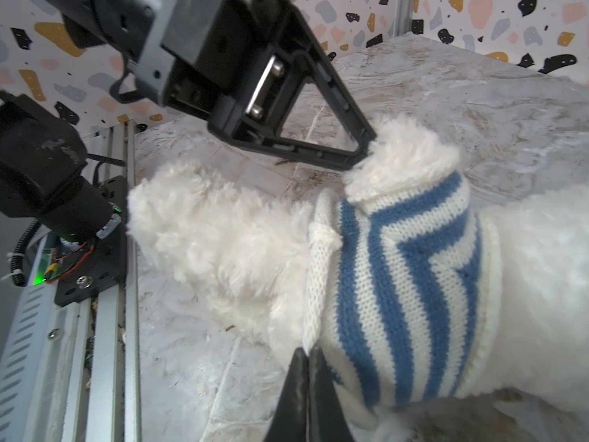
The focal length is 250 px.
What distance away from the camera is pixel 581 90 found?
1.206 ft

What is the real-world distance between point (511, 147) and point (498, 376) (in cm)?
32.3

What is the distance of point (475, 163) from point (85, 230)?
1.627 ft

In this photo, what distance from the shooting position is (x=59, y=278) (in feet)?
0.990

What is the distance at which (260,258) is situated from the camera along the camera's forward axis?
0.125m

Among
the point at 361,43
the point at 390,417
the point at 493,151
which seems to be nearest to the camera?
the point at 390,417

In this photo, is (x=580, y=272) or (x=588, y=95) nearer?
(x=580, y=272)

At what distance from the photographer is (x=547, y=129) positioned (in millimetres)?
326

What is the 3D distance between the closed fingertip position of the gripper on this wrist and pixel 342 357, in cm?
1.5

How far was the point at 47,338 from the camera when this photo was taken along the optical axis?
10.41 inches

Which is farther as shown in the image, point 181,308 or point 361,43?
point 361,43

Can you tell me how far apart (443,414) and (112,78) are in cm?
69.8

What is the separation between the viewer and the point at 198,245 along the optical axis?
0.133 meters

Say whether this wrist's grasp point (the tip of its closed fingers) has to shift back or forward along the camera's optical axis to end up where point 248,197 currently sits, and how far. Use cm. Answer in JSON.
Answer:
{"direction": "forward", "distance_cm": 5.0}

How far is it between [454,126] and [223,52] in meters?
0.384

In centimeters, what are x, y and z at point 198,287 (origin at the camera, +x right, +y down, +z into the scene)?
(-5.2, 3.4, 13.9)

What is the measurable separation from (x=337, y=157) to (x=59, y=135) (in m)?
0.296

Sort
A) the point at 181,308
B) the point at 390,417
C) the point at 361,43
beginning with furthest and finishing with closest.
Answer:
the point at 361,43, the point at 181,308, the point at 390,417

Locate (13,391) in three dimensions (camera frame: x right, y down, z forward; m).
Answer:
(-0.250, 0.142, 0.238)

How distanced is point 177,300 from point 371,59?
603mm

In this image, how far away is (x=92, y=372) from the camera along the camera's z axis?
0.782 ft

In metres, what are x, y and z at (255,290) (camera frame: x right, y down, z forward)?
(-0.019, 0.033, 0.127)

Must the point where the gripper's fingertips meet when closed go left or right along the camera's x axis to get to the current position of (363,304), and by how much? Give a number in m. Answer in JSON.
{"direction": "right", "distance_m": 0.023}

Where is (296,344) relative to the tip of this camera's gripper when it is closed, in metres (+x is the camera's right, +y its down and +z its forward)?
(-0.003, 0.001, 0.015)

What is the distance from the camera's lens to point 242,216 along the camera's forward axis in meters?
0.137

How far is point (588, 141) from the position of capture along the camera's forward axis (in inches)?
11.80

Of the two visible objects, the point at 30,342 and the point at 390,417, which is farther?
the point at 30,342
